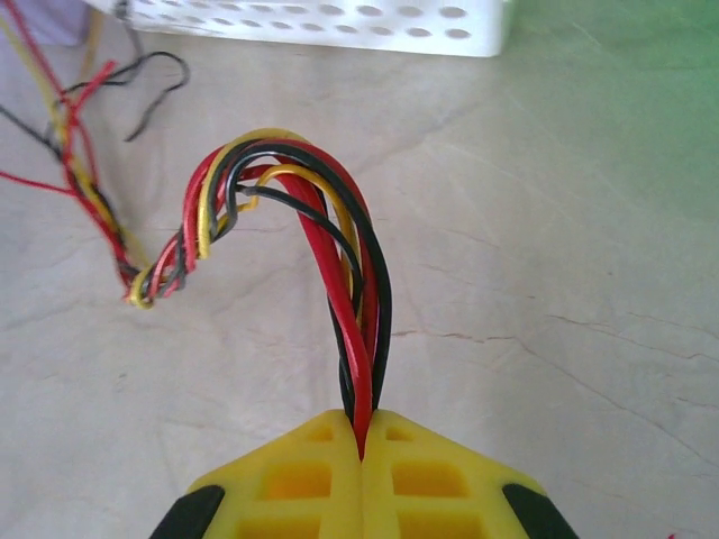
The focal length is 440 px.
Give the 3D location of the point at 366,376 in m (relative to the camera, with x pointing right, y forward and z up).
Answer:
(0.002, 0.084, -0.020)

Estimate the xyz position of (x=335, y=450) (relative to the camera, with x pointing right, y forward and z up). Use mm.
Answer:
(-3, 74, -30)

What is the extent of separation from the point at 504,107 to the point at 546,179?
0.110 ft

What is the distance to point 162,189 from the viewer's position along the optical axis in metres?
0.23

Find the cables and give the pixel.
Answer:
(357, 338)

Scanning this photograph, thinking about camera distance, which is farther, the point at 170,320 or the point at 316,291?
the point at 170,320

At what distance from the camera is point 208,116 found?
22.0cm

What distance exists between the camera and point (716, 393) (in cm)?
15.4

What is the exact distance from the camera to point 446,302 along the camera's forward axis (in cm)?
18.3

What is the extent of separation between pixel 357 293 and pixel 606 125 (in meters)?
0.13

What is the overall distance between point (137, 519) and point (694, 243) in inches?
11.37

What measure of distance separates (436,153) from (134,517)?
24.3 centimetres

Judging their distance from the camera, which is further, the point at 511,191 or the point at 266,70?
the point at 266,70

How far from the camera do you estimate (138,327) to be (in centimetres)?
23.4

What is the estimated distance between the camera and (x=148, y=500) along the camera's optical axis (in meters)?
0.23

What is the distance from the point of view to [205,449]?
221 millimetres

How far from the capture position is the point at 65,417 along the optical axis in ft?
0.82

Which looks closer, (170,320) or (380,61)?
(380,61)
